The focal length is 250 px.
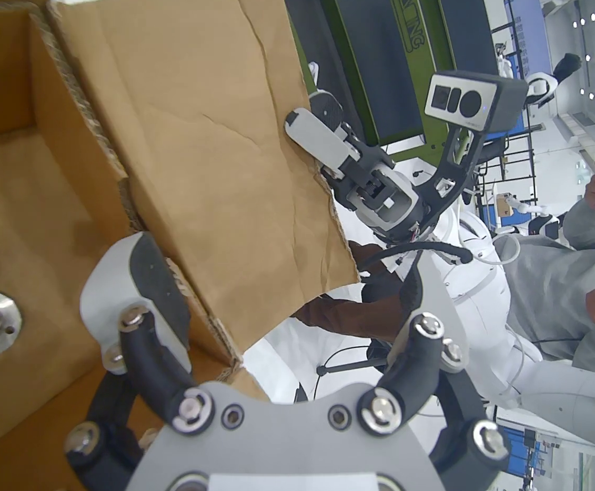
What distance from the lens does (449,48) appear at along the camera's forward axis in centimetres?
75.7

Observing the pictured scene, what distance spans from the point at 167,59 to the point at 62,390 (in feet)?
0.964

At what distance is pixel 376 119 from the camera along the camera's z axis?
1.089m

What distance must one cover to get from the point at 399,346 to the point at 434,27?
1057mm

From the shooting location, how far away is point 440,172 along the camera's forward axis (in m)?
0.233

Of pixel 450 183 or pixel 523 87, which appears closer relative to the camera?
pixel 523 87

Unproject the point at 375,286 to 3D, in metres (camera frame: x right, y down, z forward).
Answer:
(0.308, 0.160, 1.004)

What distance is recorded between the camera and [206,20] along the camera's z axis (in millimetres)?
135

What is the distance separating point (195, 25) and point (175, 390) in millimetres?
179

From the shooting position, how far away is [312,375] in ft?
4.515

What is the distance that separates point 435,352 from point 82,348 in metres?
0.300

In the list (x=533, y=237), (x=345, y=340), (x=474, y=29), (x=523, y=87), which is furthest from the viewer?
(x=345, y=340)

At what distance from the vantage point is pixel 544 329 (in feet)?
1.845

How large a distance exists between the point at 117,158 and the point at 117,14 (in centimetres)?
7.3

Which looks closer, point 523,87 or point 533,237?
point 523,87

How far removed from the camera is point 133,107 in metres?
0.126

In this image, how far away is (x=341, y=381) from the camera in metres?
1.494

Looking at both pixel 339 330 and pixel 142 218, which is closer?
pixel 142 218

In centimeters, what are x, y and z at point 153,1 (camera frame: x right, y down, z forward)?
(-7.6, -13.0, 11.8)

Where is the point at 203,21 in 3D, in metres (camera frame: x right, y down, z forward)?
(-0.054, -0.130, 0.134)

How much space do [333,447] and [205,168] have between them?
5.97 inches

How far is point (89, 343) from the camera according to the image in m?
0.232

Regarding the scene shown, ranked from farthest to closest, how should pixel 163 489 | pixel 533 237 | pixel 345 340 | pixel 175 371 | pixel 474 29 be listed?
pixel 345 340
pixel 474 29
pixel 533 237
pixel 175 371
pixel 163 489
